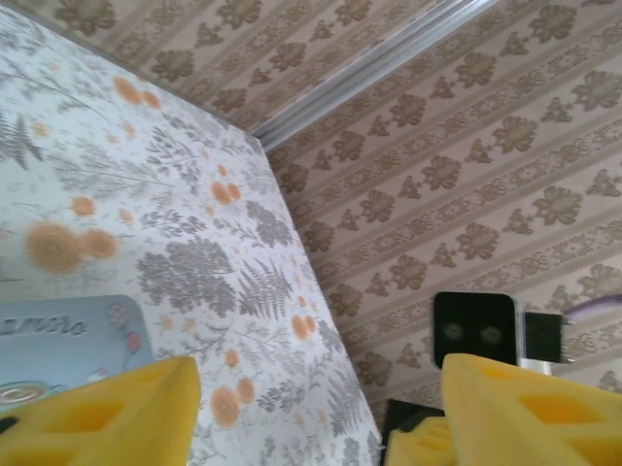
Taking depth into account, pixel [207, 386] and pixel [297, 203] are 49.6 cm apart.
From the camera's viewpoint, the closer of pixel [268, 448] and pixel [287, 316] is pixel [268, 448].
From the viewpoint of this photo, pixel [421, 326] is 69.1 cm away.
Looking through the camera, pixel [297, 203] is about 81.9 cm away.
The distance between the lens and pixel [233, 200] is 59.6 cm.
Pixel [498, 262] sits 64.7 cm from the camera.
Pixel [207, 386] lies at roughly 38.0 cm from the camera.
Straight-line distance, pixel [498, 262] to pixel [233, 200]: 45.7 cm.
